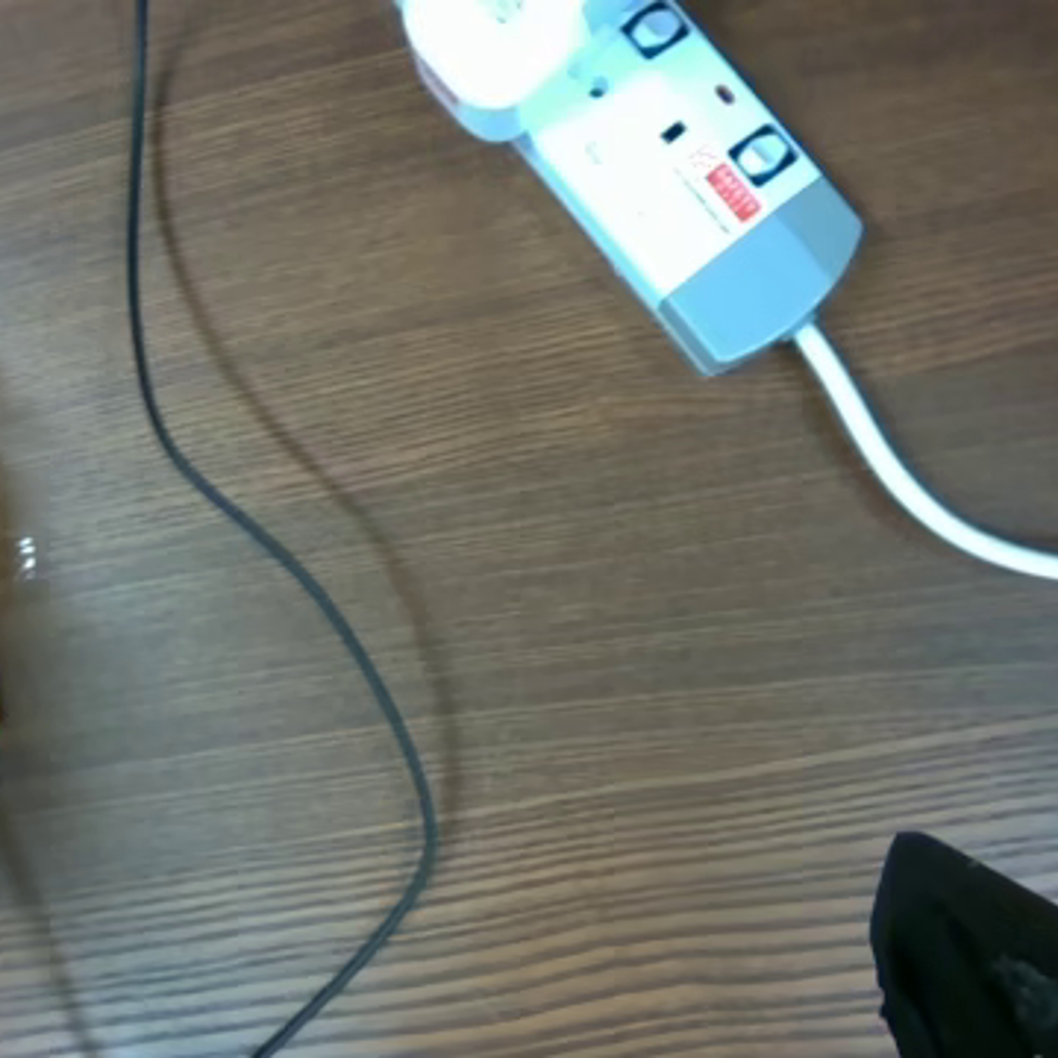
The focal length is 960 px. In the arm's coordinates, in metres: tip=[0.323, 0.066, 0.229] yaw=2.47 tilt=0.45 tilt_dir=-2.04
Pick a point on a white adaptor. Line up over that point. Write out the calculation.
White adaptor: pixel (598, 83)
Going straight down, the gripper lands at: (489, 637)
Error right in the image ≈ 0.036 m
Error up in the image ≈ 0.180 m
Image right, in the arm's axes = (cos(yaw), sin(yaw)) = (cos(2.47), sin(2.47)) = (-0.783, 0.622)
Image up, in the arm's axes = (-sin(yaw), cos(yaw)) = (-0.622, -0.783)
Move = error right · image right + error up · image up = 0.036 · (-0.783, 0.622) + 0.180 · (-0.622, -0.783) = (-0.140, -0.119) m
Goal = tip + move = (0.323, 0.066) + (-0.140, -0.119) = (0.183, -0.053) m
Distance to move = √((-0.140)² + (-0.119)²) = 0.184 m
Already lined up (within 0.02 m)? 0.184 ≥ 0.02, so no
